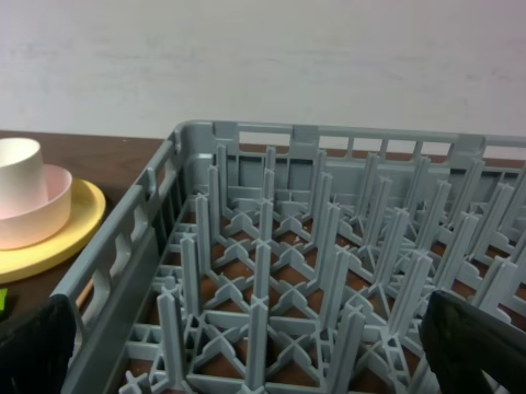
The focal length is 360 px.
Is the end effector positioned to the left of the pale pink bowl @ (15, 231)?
No.

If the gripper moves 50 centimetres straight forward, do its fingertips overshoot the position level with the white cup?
Yes.

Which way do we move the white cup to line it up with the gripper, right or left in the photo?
right

